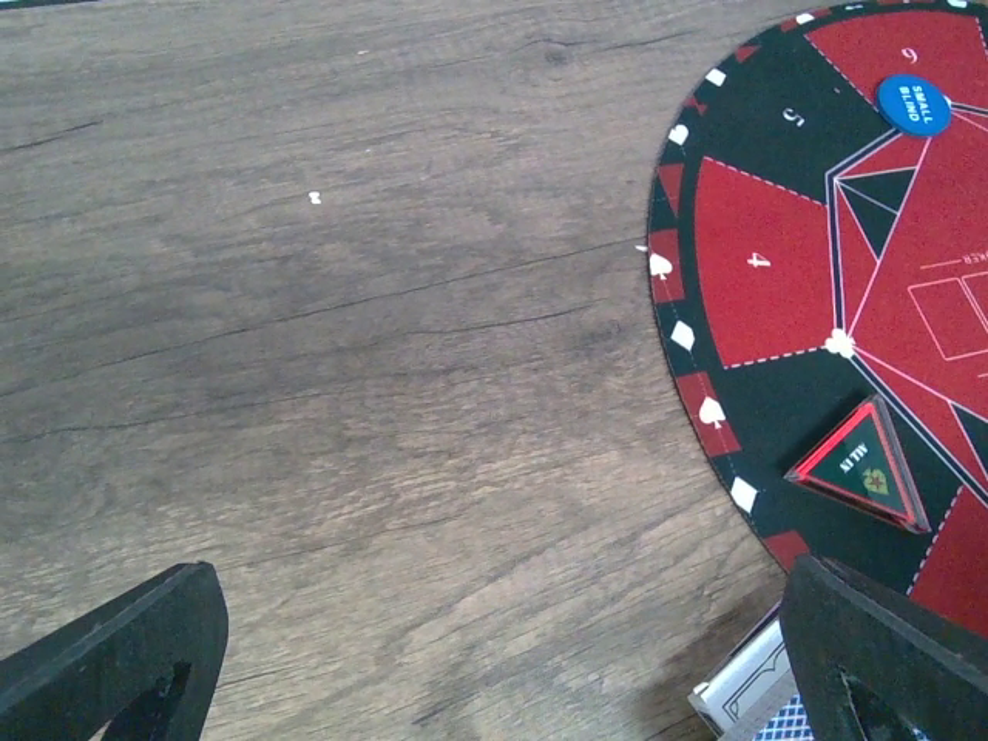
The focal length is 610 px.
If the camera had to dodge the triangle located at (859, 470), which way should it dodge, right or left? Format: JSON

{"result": "left"}

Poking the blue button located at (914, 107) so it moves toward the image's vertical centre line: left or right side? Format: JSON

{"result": "right"}

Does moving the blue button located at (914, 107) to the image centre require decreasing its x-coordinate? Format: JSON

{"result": "yes"}

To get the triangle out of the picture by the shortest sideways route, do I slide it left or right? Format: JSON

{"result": "right"}

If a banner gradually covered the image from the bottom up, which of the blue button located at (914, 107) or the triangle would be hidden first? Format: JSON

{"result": "the triangle"}

